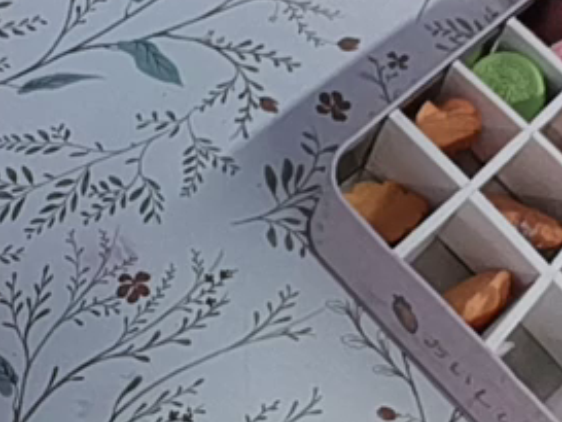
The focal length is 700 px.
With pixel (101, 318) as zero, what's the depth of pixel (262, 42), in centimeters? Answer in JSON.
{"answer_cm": 6.3}
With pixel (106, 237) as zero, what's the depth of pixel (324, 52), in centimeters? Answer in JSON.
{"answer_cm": 5.0}
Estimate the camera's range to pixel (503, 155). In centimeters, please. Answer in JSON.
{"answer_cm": 27.4}
